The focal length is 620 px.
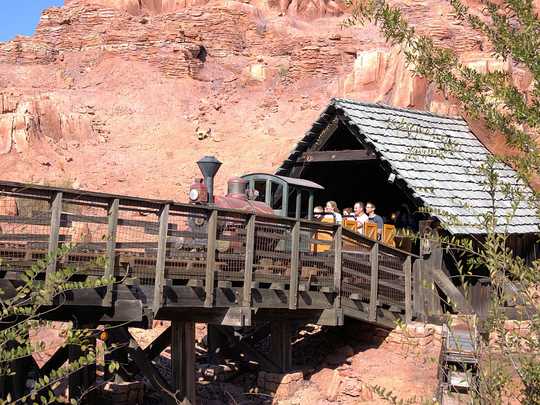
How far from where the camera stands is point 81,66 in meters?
36.9

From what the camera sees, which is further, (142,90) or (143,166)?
(142,90)

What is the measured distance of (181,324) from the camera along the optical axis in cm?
890

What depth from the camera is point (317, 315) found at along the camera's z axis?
1009 centimetres

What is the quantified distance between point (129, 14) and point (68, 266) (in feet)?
118

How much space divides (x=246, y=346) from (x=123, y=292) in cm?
462

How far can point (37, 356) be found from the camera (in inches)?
479

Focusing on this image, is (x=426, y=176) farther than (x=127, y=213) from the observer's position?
No

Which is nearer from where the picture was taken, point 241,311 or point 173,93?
point 241,311

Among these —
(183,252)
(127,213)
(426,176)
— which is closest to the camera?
(183,252)

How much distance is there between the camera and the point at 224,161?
26.4 m

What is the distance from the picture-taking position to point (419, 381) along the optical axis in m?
9.94

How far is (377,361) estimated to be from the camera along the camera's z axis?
10.9 metres

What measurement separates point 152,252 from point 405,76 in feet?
63.8

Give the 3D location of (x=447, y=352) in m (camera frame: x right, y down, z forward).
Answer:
(2.36, 2.01, 8.36)

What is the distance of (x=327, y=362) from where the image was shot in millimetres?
11392

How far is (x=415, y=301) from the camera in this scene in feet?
38.3

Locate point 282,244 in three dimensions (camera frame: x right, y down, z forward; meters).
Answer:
(0.21, 0.70, 10.42)

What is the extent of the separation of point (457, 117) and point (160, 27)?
85.6 ft

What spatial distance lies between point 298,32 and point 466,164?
98.5 feet

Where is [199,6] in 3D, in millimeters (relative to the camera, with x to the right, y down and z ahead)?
(-4726, -13097, 41409)

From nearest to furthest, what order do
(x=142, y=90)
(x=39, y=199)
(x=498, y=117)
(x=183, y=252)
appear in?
(x=498, y=117) → (x=39, y=199) → (x=183, y=252) → (x=142, y=90)

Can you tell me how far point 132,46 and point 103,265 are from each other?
33064mm
